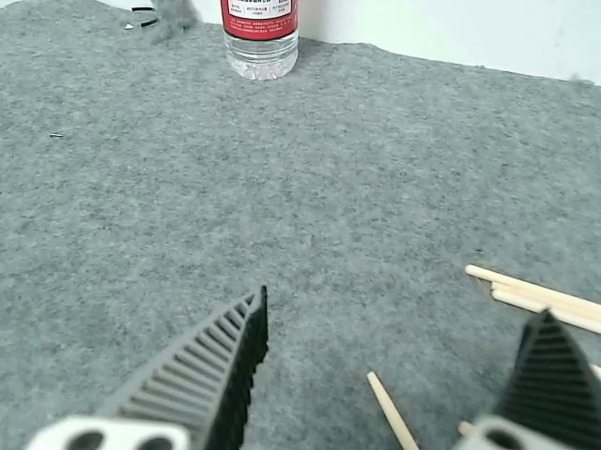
I want to know how far the spot at pixel (246, 352) is from the camera. Reply in plain English.
Around 0.098m.
The spot at pixel (594, 343) and the spot at pixel (466, 27): which is further from the camera? Reply in plain English.
I think the spot at pixel (466, 27).
How far back from the lens is the spot at pixel (107, 278)? Reply in plain English.
It's about 0.227m away.
